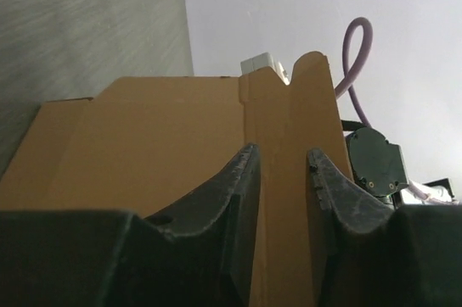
<question>Left/right offset of the cardboard located at (121, 150) with respect to the end effector? In centimetres, please. No need to be exact.</question>
<answer>9 cm left</answer>
<question>Is the cardboard located at (121, 150) still farther away than 4 cm along the line the tool tip is pointing?</question>
<answer>no</answer>
